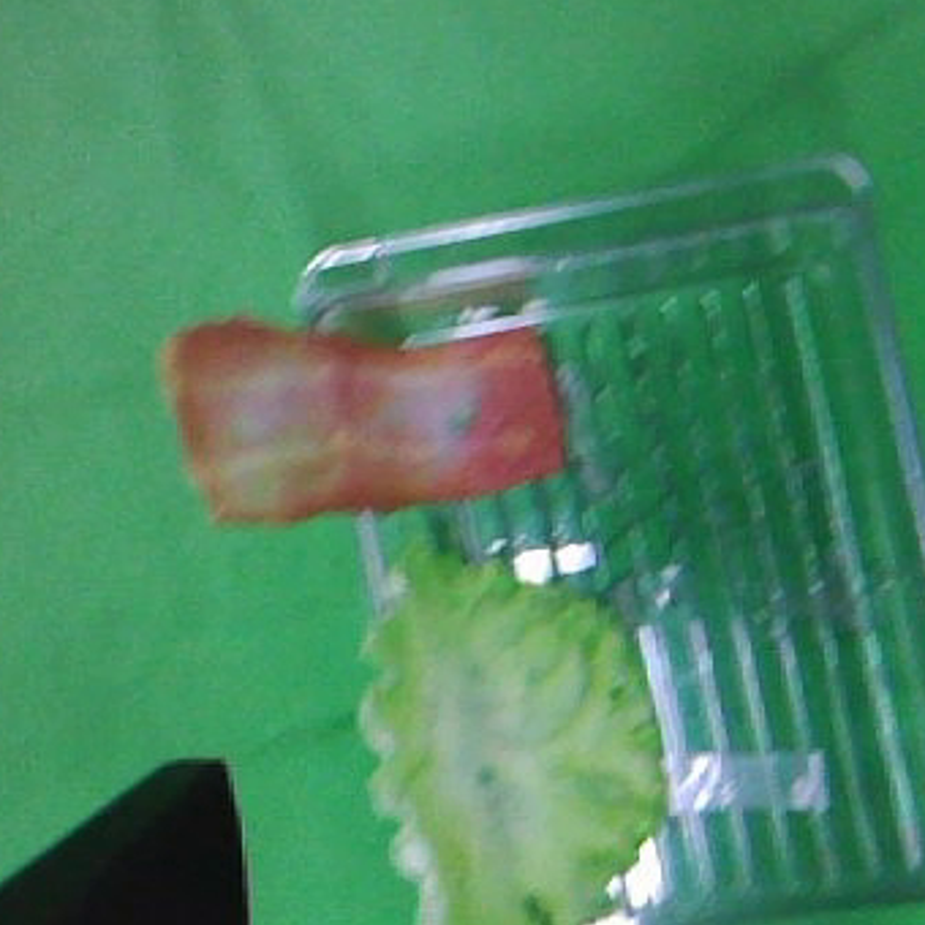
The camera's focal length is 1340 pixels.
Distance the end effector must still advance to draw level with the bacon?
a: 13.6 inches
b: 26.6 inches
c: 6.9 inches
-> c
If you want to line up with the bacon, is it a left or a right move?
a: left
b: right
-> a
